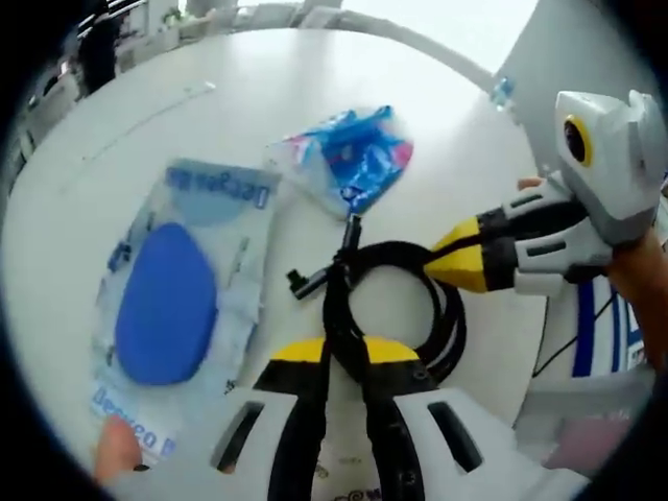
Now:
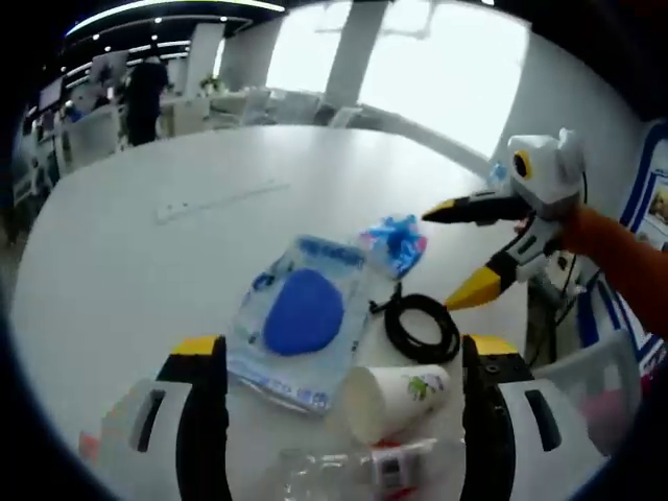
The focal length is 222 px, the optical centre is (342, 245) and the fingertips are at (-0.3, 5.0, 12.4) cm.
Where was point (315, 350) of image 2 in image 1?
[177, 382]
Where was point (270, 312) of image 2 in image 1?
[119, 312]
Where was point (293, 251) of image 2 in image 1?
[158, 191]
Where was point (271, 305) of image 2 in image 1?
[121, 299]
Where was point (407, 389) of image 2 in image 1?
out of view
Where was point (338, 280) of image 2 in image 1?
[215, 239]
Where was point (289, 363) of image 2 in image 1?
[154, 398]
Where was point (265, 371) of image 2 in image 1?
[128, 410]
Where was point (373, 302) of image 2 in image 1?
[295, 273]
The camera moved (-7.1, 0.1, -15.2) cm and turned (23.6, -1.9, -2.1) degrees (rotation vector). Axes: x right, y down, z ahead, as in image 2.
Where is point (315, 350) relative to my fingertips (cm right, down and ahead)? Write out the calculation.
Match in image 1: (177, 382)
Lens distortion: too large to triangulate
Estimated depth ≈ 19.9 cm
Right of the camera ≈ -2.6 cm
Down from the camera ≈ 10.2 cm
From the fingertips = (right, down, depth) - fingertips = (-2.6, 10.2, 19.9) - (-0.3, 5.0, 12.4) = (-2.3, 5.2, 7.5) cm
Would closing now pinch that exact spot? no
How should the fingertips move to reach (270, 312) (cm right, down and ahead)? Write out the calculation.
Match in image 1: (119, 312)
Lens distortion: too large to triangulate
Estimated depth ≈ 21.5 cm
Right of the camera ≈ -7.5 cm
Down from the camera ≈ 7.0 cm
From the fingertips = (right, down, depth) - fingertips = (-7.5, 7.0, 21.5) - (-0.3, 5.0, 12.4) = (-7.2, 2.0, 9.1) cm
Would closing now pinch that exact spot? no
